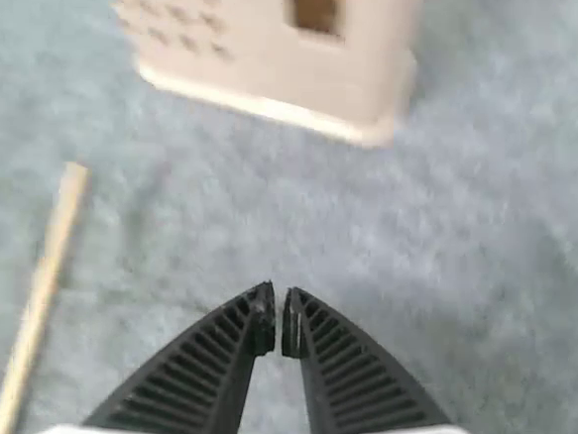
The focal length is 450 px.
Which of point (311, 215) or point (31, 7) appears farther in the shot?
point (31, 7)

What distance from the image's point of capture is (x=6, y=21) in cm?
29.4

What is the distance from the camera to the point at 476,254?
0.199 meters

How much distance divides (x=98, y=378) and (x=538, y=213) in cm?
20.4

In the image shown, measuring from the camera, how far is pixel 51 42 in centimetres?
28.0

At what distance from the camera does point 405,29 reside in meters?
0.175

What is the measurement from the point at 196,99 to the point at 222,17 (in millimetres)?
64

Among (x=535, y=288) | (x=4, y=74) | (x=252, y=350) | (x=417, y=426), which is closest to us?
(x=417, y=426)

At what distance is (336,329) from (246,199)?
12.1 cm

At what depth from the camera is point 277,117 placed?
238mm

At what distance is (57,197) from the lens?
0.229 m

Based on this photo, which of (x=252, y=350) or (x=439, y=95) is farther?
(x=439, y=95)

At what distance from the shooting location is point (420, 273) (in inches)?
7.76

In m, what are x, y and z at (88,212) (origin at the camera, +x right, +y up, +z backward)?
(-0.098, 0.002, -0.223)

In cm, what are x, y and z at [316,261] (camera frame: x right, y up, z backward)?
(1.3, -2.0, -20.3)

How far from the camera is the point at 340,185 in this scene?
0.720ft

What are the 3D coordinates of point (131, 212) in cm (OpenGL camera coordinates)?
(-7.7, 0.2, -22.1)

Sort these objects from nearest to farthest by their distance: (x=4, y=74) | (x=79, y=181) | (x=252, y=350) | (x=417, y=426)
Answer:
(x=417, y=426)
(x=252, y=350)
(x=79, y=181)
(x=4, y=74)

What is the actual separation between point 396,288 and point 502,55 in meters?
0.143

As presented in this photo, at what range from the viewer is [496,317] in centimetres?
18.6

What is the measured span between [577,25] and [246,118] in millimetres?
188

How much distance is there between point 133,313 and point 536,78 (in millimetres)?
230
